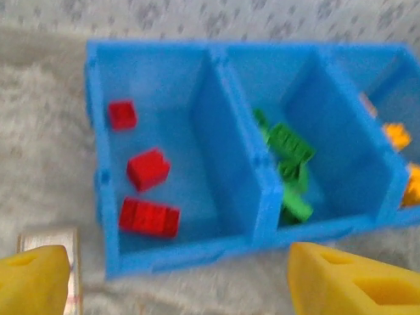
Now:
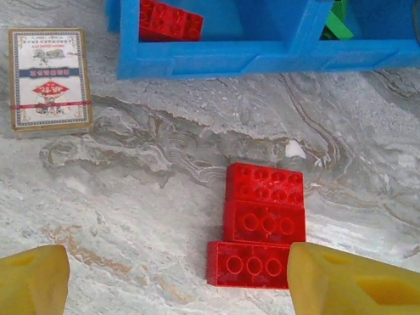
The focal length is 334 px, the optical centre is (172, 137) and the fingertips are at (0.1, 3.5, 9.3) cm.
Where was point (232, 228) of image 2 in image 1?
out of view
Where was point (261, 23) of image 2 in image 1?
[228, 210]
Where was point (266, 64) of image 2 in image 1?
[236, 252]
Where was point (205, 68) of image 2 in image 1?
[181, 261]
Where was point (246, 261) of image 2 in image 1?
out of view
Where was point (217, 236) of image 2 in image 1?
out of view
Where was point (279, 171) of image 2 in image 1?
out of view
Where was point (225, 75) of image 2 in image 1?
[200, 265]
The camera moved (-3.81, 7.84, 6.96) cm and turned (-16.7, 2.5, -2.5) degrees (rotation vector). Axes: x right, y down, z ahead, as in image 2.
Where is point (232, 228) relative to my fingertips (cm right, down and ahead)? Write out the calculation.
Match in image 1: out of view, so can't triangulate
Depth by eye ≈ 25.8 cm
Right of the camera = (x - centre x) × depth / focal length = (232 - 172) × 25.8 / 334 = 4.6 cm
Down from the camera = (y - centre y) × depth / focal length = (228 - 137) × 25.8 / 334 = 7.0 cm
Offset = (right, down, depth) - fingertips = (4.6, 7.0, 25.8) - (0.1, 3.5, 9.3) = (4.5, 3.5, 16.5) cm
Between the fingers? no
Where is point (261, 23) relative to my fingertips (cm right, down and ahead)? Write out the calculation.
Match in image 1: (228, 210)
Lens distortion: small
Without the rotation = (228, 210) rotated by (16.7, -2.5, 2.5) degrees = (211, 113)
Shift in y = 113 - 23 = 90 px
Pixels from centre = 113 - 137 = -24 px
Depth = (focal length × move down - pixels from centre × move ahead) / shift = (334 × 7.84 - (-24) × 6.96) / 90 = (2618.56 - (-167.04)) / 90 = 2785.6 / 90 = 31.0 cm
Right of the camera = (x - centre x) × depth / focal length = (261 - 172) × 31.0 / 334 = 8.3 cm
Down from the camera = (y - centre y) × depth / focal length = (23 - 137) × 31.0 / 334 = -10.6 cm
Offset = (right, down, depth) - fingertips = (8.3, -10.6, 31.0) - (0.1, 3.5, 9.3) = (8.2, -14.1, 21.7) cm
Between the fingers? no
